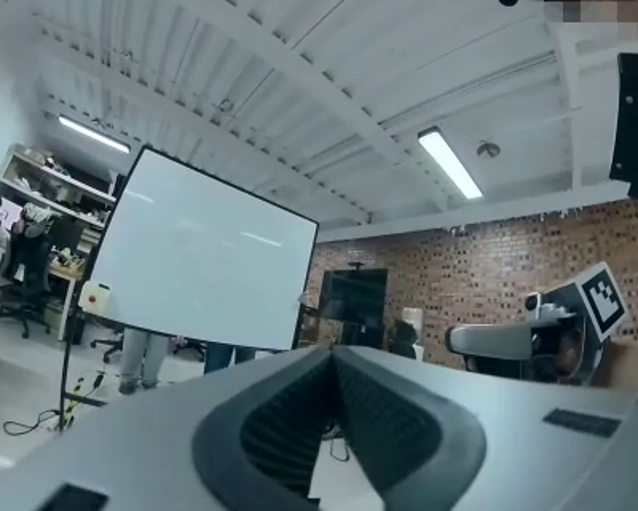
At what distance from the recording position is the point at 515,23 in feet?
3.49

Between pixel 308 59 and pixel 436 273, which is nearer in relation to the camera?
pixel 308 59

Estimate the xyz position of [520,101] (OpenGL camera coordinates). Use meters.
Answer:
(2.281, 1.659, -1.830)

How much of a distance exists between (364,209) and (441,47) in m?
4.07

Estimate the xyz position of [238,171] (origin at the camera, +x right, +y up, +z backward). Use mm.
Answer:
(-1802, 1804, -4977)

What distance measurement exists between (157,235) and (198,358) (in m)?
3.38

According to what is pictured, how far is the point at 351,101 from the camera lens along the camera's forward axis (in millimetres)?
2452

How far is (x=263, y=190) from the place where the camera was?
5640mm

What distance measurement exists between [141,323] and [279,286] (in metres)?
1.15

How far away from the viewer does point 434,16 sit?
129.1 centimetres

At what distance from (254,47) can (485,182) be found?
407.8 centimetres

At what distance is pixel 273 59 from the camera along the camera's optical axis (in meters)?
1.86

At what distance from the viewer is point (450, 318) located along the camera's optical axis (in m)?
3.68

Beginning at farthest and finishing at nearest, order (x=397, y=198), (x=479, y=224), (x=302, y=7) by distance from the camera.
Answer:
(x=397, y=198)
(x=479, y=224)
(x=302, y=7)

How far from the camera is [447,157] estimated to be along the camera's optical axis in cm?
235.7

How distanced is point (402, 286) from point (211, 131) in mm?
4365

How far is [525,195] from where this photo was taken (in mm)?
3150

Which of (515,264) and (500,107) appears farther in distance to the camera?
(515,264)

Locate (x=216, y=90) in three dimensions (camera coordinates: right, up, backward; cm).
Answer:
(-142.8, 215.2, -264.1)

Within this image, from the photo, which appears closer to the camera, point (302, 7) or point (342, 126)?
point (302, 7)

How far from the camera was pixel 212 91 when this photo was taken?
2682 mm

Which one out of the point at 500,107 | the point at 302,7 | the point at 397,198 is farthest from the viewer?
the point at 397,198

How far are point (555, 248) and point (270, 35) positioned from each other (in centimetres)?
462.8
